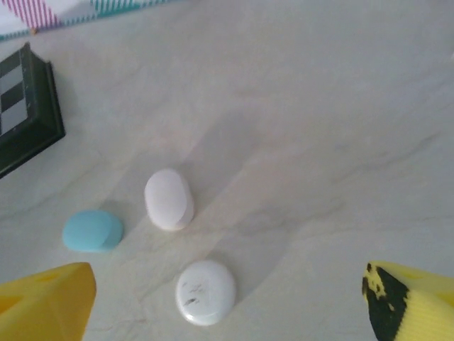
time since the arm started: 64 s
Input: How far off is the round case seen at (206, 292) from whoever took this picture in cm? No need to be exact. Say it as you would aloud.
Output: twenty-three centimetres
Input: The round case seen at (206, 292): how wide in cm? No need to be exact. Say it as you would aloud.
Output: five centimetres
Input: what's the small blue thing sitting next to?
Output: it's next to a white oval case.
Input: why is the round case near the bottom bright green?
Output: it's not green, it's white
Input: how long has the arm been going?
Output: 64 seconds
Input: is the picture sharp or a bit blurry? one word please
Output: blurry
